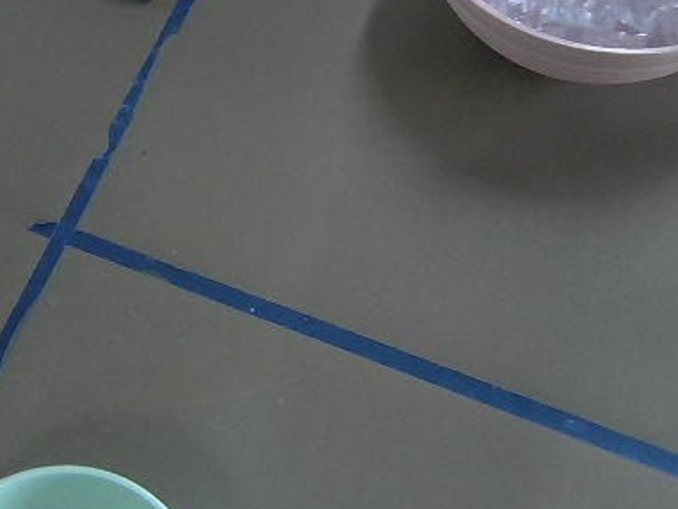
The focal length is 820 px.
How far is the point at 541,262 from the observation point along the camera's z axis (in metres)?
0.418

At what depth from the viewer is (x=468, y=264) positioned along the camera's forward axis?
42.1 centimetres

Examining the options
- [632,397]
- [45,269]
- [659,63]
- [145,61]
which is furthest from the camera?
[145,61]

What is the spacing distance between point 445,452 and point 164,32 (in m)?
0.282

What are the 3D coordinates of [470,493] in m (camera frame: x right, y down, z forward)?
(0.061, 0.111, 0.391)

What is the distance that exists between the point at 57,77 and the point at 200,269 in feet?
0.485

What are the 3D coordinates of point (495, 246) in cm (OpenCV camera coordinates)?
(8.1, -0.4, 42.2)

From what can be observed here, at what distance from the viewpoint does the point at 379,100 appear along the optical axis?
45.1cm

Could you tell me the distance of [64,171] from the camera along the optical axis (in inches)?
17.90

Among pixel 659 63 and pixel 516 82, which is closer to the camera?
pixel 659 63

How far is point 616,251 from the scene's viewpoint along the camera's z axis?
41.6cm

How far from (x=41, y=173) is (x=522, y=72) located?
271 mm

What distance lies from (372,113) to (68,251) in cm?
17.9

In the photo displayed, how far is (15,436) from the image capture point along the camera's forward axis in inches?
16.41

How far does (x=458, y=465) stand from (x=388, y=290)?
9.0cm

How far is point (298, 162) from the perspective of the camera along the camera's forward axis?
445 mm

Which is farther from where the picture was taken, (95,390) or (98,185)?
(98,185)

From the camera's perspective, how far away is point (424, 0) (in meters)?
0.468

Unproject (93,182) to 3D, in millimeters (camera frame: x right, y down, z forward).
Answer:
(-134, -40, 452)

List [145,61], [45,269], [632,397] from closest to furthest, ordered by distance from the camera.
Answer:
[632,397] < [45,269] < [145,61]

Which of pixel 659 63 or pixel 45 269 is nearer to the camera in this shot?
pixel 659 63

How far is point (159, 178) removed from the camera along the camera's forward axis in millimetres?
449

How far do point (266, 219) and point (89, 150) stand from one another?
0.357ft
